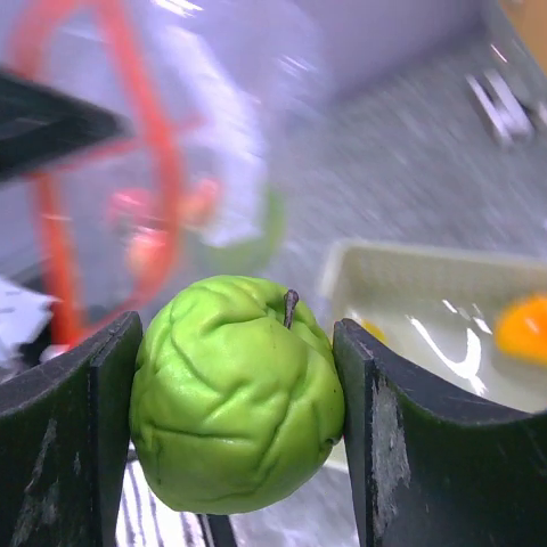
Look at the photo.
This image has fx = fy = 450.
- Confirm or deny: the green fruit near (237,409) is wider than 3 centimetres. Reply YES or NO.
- YES
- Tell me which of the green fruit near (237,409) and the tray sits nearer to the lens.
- the green fruit
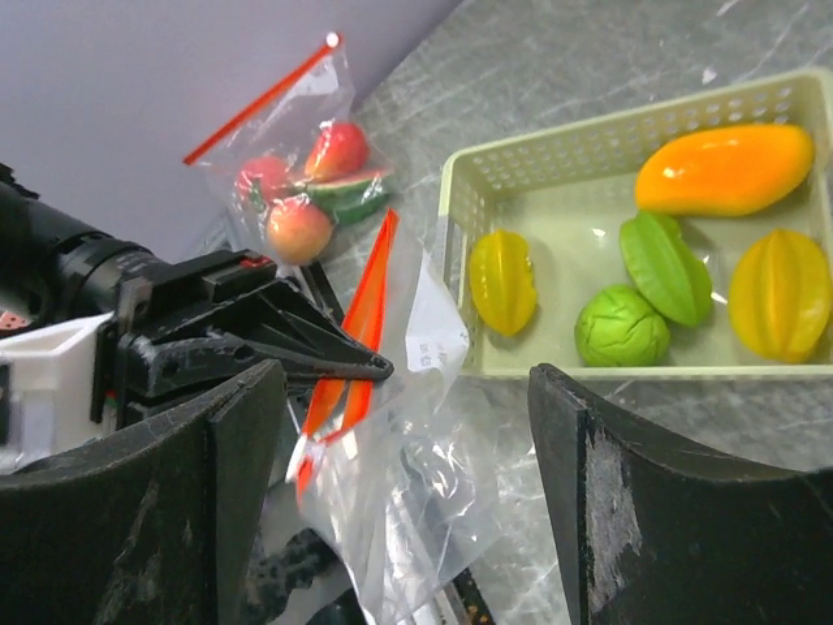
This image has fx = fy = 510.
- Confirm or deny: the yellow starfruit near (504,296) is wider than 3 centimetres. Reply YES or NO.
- YES
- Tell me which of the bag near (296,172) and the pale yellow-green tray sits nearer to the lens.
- the pale yellow-green tray
